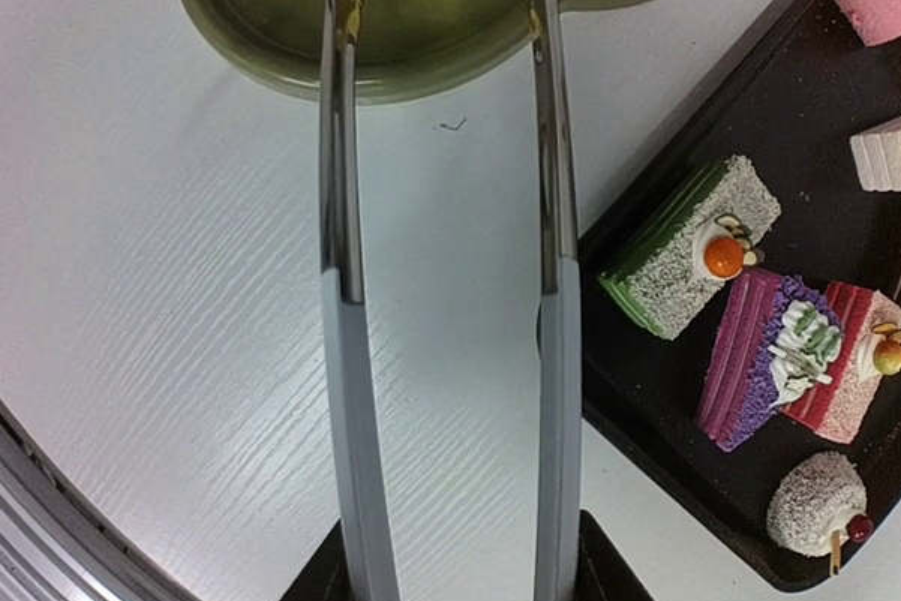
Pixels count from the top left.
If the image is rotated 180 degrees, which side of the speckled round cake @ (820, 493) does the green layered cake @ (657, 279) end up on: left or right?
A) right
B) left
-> A
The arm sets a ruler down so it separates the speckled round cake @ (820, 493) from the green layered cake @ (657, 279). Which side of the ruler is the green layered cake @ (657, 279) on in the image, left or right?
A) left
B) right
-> A
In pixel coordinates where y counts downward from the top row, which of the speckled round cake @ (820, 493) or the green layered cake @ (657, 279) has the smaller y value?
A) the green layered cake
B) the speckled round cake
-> A
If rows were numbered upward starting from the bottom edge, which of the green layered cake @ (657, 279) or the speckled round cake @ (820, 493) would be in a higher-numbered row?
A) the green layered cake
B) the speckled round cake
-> A
